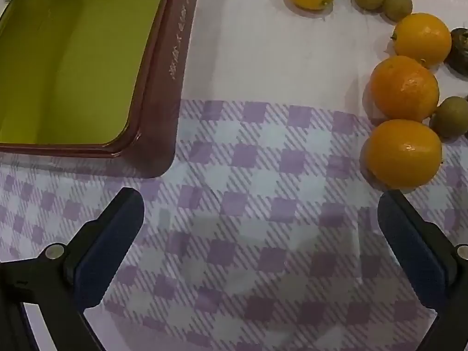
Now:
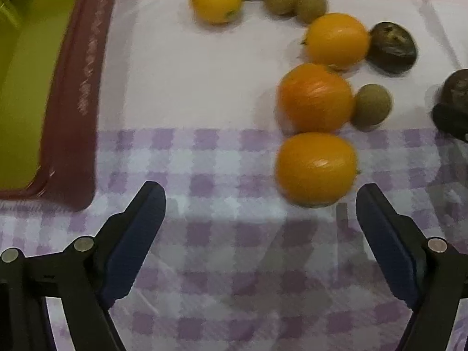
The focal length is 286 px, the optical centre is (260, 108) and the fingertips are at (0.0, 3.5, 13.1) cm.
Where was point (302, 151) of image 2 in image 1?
[396, 135]
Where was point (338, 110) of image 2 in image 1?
[429, 101]
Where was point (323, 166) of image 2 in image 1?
[415, 150]
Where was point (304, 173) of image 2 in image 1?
[401, 155]
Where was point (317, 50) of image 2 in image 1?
[406, 45]
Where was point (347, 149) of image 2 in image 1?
[434, 139]
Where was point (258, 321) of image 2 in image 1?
[329, 305]
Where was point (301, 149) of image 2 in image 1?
[395, 133]
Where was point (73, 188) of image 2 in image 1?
[149, 153]
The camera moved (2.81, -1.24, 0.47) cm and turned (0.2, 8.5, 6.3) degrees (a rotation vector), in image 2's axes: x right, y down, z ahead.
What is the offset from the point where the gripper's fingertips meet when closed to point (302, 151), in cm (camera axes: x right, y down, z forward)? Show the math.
Same point in image 1: (396, 135)
Lens distortion: too large to triangulate
Depth ≈ 12.5 cm
Right of the camera = (x - centre x) · depth / focal length = (302 - 260) · 12.5 / 286 = 1.8 cm
Down from the camera = (y - centre y) · depth / focal length = (151 - 108) · 12.5 / 286 = 1.9 cm
From the fingertips = (right, down, depth) - fingertips = (1.8, 1.9, 12.5) - (0.0, 3.5, 13.1) = (1.8, -1.6, -0.6) cm
Is that point where the fingertips would close? maybe
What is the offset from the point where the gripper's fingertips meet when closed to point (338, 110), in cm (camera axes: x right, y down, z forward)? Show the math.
Same point in image 1: (429, 101)
Lens distortion: too large to triangulate
Depth ≈ 13.6 cm
Right of the camera = (x - centre x) · depth / focal length = (338 - 260) · 13.6 / 286 = 3.7 cm
Down from the camera = (y - centre y) · depth / focal length = (110 - 108) · 13.6 / 286 = 0.1 cm
From the fingertips = (right, down, depth) - fingertips = (3.7, 0.1, 13.6) - (0.0, 3.5, 13.1) = (3.7, -3.4, 0.5) cm
Is that point where the fingertips would close? no
